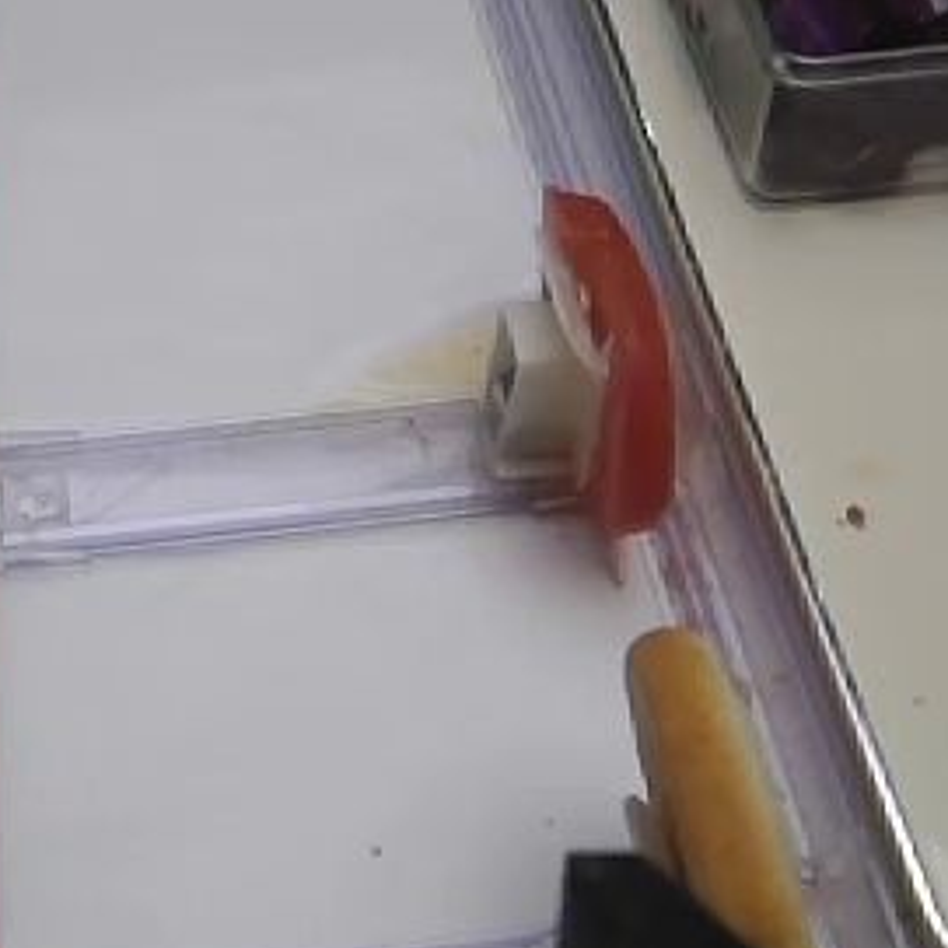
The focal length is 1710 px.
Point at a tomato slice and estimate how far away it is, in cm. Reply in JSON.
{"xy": [596, 264], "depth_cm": 37.0}
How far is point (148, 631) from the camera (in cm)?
38.9
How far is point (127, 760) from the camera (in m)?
0.371
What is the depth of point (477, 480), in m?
0.410
